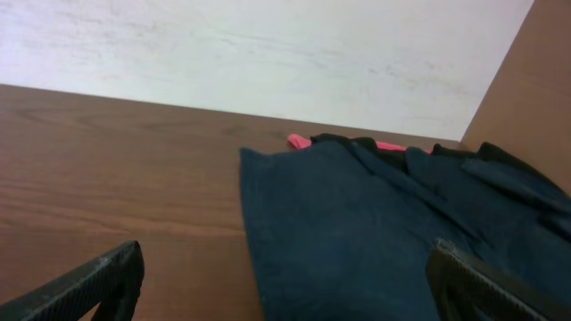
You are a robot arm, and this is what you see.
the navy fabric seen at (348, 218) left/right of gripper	right
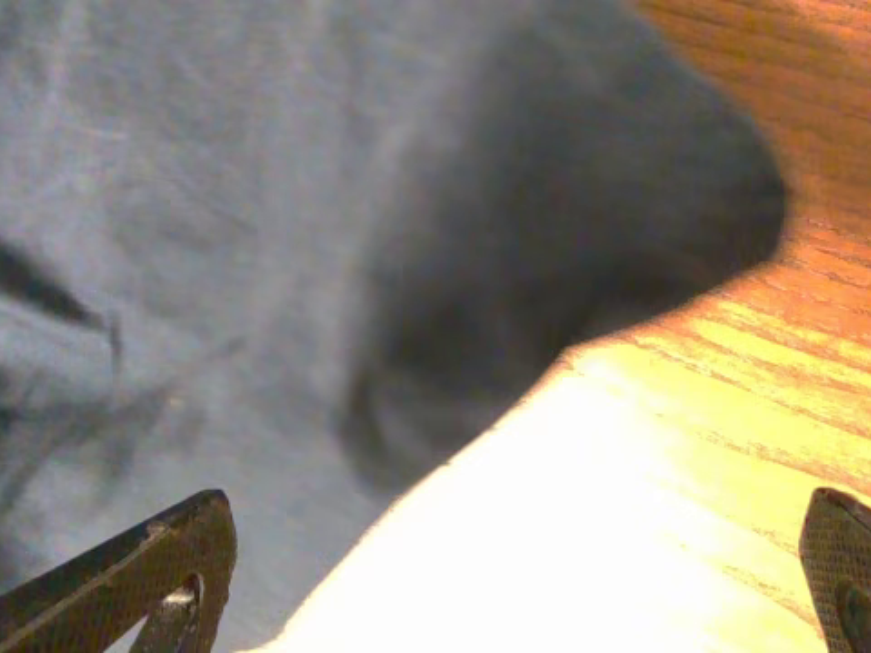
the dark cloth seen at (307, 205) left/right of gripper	left
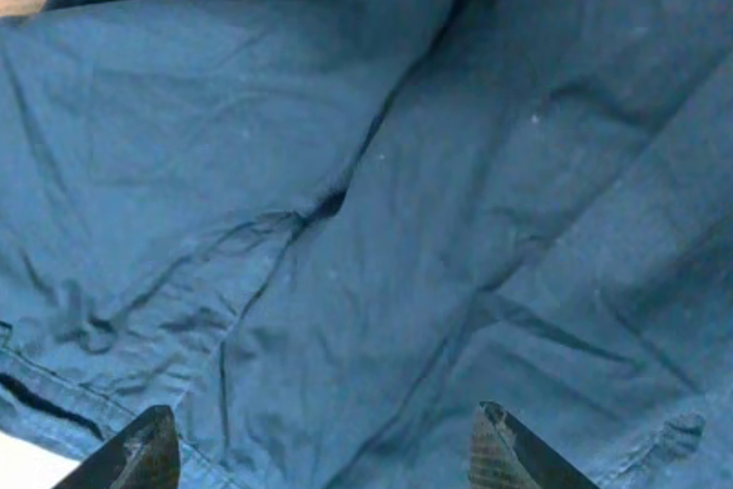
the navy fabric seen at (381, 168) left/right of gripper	right
